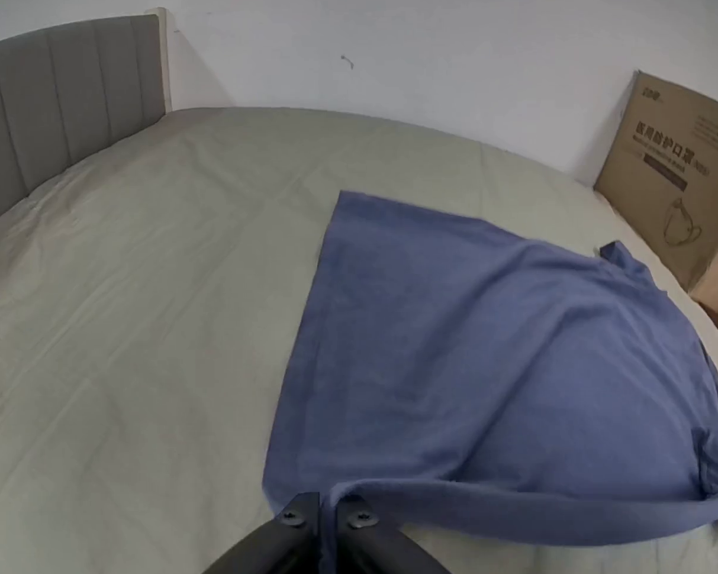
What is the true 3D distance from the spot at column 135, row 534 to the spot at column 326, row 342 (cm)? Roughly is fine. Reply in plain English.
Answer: The distance is about 20 centimeters.
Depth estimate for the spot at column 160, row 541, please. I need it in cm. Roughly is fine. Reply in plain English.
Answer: 13 centimeters or so.
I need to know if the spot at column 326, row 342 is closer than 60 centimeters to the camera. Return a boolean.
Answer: true
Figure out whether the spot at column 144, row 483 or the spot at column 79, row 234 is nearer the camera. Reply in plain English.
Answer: The spot at column 144, row 483, by the look of it.
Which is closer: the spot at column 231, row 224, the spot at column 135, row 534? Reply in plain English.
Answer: The spot at column 135, row 534 sits closer.
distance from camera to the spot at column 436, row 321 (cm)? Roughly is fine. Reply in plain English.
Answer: I'd say 30 centimeters.
